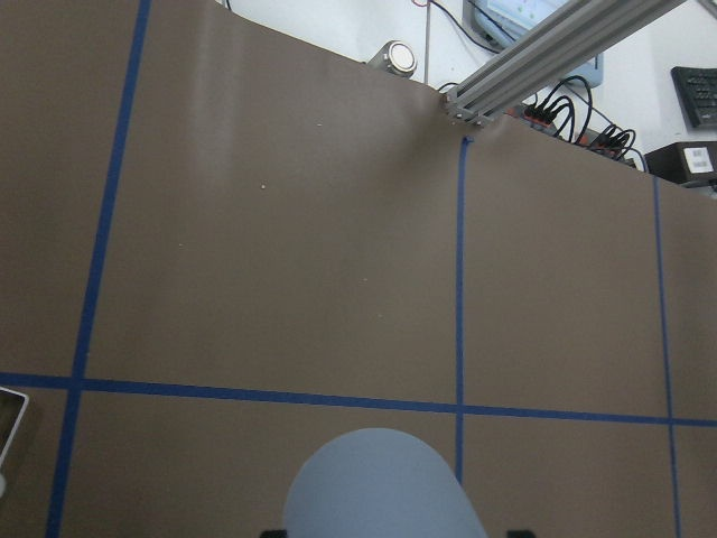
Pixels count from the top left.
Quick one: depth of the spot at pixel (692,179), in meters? About 0.991 meters.
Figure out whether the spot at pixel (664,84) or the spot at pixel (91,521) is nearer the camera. the spot at pixel (91,521)
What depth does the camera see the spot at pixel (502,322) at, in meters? Roughly 0.665 meters from the viewpoint.
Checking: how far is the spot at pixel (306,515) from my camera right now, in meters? Depth: 0.175 meters.
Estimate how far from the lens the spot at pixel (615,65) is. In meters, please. Its depth is about 1.039 meters.
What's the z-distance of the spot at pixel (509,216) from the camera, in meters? I'd estimate 0.700 meters.
